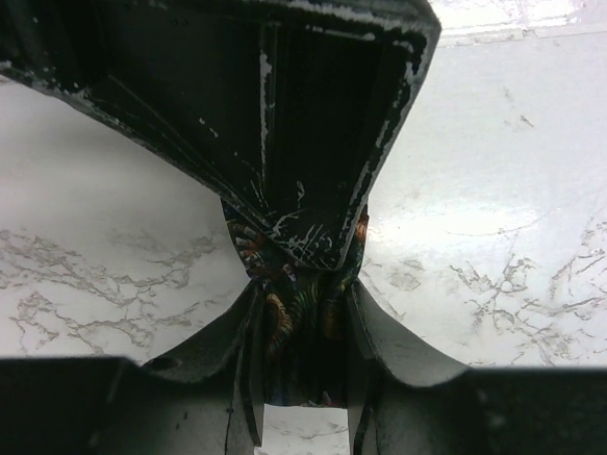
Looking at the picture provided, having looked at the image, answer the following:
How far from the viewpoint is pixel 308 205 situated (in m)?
0.099

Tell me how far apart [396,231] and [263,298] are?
5.7cm

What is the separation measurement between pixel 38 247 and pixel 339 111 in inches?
5.24

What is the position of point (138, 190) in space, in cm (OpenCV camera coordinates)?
(-5.9, -1.3, 14.7)

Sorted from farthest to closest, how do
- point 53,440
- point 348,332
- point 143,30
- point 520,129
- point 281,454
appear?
point 281,454 > point 520,129 > point 348,332 > point 143,30 > point 53,440

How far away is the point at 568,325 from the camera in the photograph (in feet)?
0.514

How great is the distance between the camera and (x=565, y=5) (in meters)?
0.131

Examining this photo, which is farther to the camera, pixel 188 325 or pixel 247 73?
pixel 188 325

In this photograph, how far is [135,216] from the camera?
0.490 feet

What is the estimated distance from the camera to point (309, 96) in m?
0.076

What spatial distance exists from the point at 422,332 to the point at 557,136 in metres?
0.086

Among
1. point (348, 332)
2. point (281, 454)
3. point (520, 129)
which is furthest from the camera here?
point (281, 454)

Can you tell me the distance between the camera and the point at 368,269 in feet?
0.500

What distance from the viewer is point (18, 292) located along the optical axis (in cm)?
15.7

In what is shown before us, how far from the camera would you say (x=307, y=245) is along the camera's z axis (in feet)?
0.362

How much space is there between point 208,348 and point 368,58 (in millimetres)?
63

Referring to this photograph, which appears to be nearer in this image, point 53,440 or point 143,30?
point 53,440

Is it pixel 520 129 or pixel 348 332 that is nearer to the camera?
pixel 348 332

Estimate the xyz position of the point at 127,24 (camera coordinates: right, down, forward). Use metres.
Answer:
(-0.030, -0.035, 0.071)

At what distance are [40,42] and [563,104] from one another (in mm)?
150

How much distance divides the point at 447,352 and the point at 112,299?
0.132m

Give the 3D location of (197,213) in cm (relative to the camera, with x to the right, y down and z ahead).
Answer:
(-3.8, -0.5, 14.9)

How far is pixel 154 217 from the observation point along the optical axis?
0.149m
